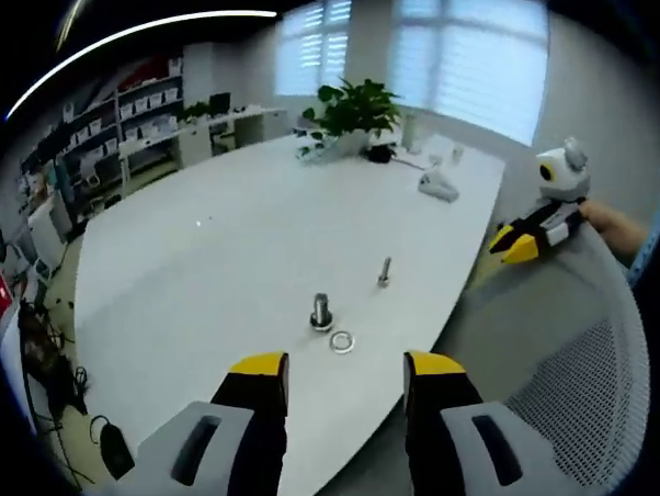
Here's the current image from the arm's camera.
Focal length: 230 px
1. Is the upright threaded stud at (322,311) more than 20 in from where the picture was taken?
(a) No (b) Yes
a
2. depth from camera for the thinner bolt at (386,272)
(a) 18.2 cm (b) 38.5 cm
b
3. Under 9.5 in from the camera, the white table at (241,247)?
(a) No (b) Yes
a
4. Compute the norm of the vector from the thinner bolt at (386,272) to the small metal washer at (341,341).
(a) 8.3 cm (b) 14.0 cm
b
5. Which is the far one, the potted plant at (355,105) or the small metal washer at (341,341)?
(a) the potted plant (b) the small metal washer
a
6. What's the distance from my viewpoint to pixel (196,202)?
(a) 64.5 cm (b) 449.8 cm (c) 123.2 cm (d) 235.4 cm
a
